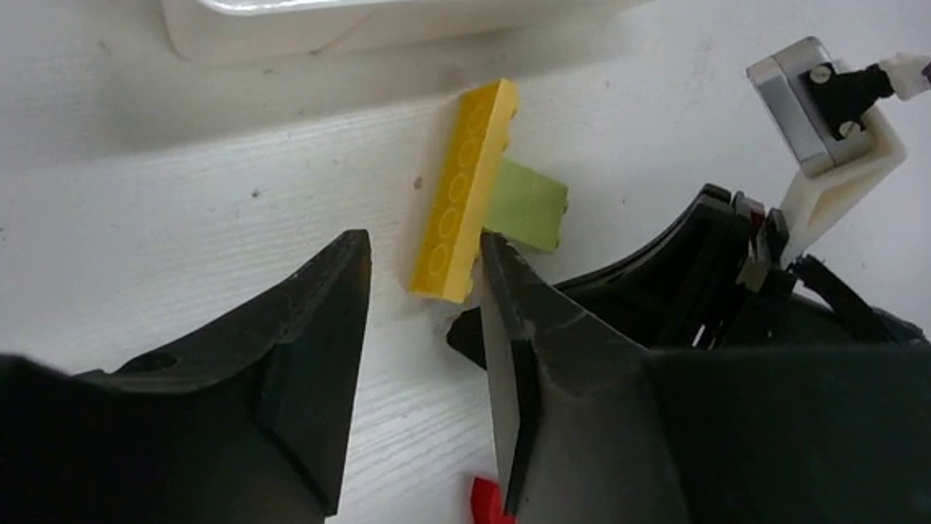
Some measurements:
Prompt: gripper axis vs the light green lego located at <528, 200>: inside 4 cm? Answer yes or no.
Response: no

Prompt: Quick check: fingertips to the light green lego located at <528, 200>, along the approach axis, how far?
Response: 8.2 cm

